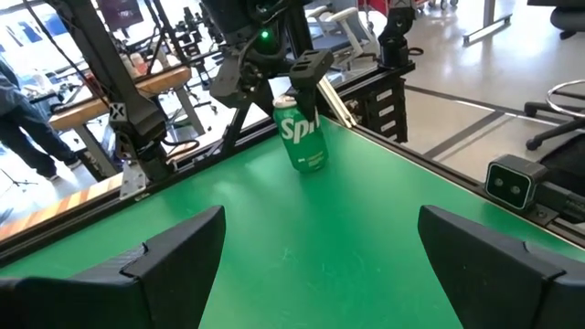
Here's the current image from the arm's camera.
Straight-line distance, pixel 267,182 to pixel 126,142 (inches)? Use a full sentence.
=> The actual distance between pixel 267,182 and pixel 126,142 is close to 10 inches.
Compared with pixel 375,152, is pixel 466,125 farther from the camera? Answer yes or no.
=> yes
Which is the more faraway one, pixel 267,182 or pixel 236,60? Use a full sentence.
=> Of the two, pixel 267,182 and pixel 236,60, the farther is pixel 267,182.
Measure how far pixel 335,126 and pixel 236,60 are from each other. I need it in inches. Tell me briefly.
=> Straight-line distance, pixel 335,126 to pixel 236,60: 13 inches.
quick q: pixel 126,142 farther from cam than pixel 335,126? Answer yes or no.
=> no
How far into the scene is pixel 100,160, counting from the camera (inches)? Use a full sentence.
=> Pixel 100,160 is at a depth of 70 inches.
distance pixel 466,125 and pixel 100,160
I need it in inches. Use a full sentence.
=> Pixel 100,160 lies at a distance from pixel 466,125 of about 89 inches.
